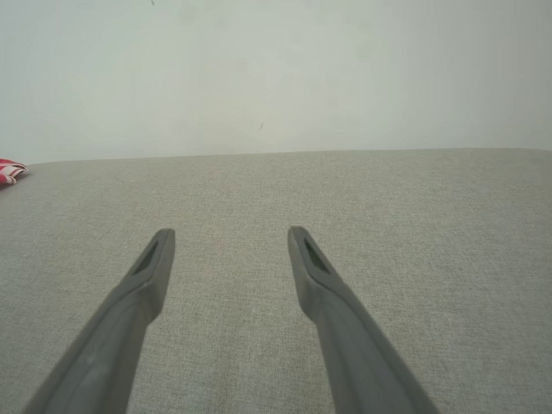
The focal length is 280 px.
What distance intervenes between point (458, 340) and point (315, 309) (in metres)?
0.160

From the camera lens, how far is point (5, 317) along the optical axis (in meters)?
0.205

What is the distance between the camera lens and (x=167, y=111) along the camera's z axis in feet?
2.056

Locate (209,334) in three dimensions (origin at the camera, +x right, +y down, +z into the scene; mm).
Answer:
(-48, 93, 192)

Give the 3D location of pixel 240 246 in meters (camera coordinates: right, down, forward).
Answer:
(-0.034, 0.037, 0.261)

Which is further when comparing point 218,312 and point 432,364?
point 218,312

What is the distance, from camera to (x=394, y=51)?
1.771 feet

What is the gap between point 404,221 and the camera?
283 millimetres

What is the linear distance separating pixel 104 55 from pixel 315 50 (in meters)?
0.443

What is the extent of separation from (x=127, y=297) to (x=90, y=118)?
753 mm

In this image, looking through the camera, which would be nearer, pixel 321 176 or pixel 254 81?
pixel 321 176

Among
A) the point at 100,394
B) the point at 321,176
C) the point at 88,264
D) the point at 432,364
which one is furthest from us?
the point at 321,176

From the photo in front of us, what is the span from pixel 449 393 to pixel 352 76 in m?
0.537

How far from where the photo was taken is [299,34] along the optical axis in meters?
0.539

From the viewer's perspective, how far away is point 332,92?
0.581 metres

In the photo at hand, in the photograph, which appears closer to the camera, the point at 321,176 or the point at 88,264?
the point at 88,264

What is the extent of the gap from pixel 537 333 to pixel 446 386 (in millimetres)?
77

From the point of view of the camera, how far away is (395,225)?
0.910 feet

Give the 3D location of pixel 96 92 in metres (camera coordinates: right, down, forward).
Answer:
(-0.416, -0.270, 0.619)

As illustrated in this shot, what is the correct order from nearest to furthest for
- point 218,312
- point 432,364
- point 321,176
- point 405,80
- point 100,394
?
point 100,394 → point 432,364 → point 218,312 → point 321,176 → point 405,80

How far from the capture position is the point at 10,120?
670mm

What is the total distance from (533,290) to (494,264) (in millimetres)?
30

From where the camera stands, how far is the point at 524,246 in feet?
0.826
